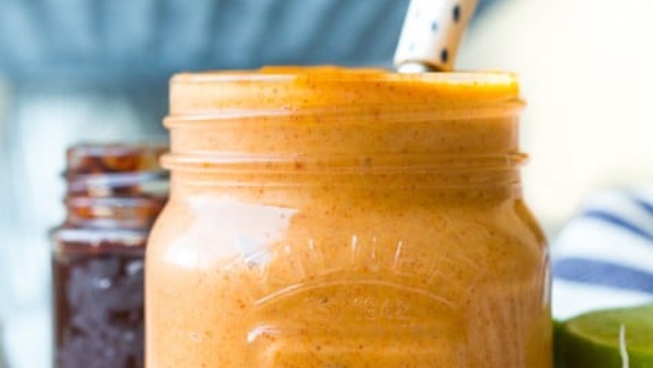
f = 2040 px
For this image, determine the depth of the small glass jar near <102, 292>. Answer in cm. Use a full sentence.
In camera coordinates, the small glass jar near <102, 292> has a depth of 44.3 cm.

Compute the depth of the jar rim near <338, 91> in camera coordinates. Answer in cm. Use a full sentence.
From the lens, the jar rim near <338, 91> is about 38.3 cm away.

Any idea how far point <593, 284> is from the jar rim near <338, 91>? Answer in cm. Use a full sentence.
The distance separating point <593, 284> and the jar rim near <338, 91> is roughly 14.2 cm.

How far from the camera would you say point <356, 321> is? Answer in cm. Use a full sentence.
In this image, the depth of point <356, 321> is roughly 37.7 cm.

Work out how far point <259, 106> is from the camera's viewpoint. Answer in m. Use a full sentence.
The distance between the lens and point <259, 106> is 0.388 m.

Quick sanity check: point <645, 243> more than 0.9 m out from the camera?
nope

